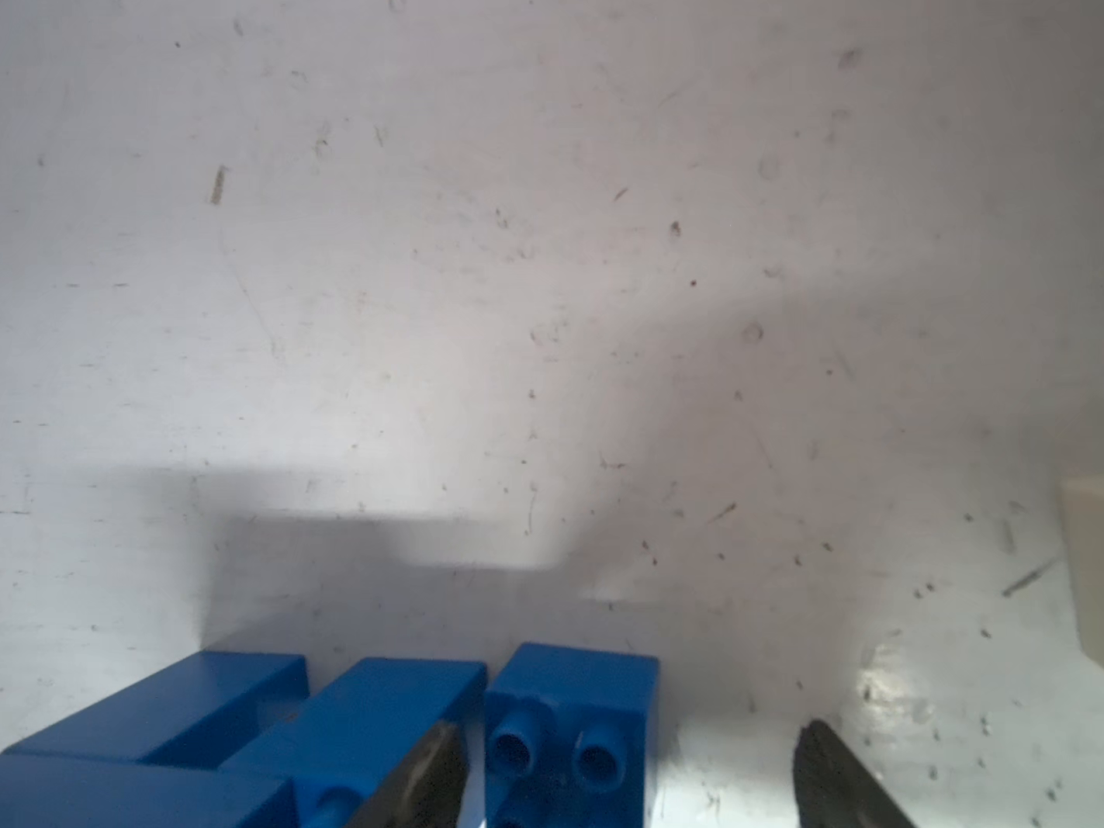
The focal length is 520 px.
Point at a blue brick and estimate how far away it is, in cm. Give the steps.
Pixel: (568, 704)
Edges: (486, 758), (655, 763)
Apparent size = sqrt((655 - 486)^2 + (763 - 758)^2) = 169 px
Actual size ≈ 3.1 cm
Distance = focal length * actual size / apparent size = 520 * 3.1 / 169 = 9.5 cm
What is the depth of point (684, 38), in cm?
9.9
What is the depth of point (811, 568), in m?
0.106
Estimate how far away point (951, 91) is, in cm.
9.3
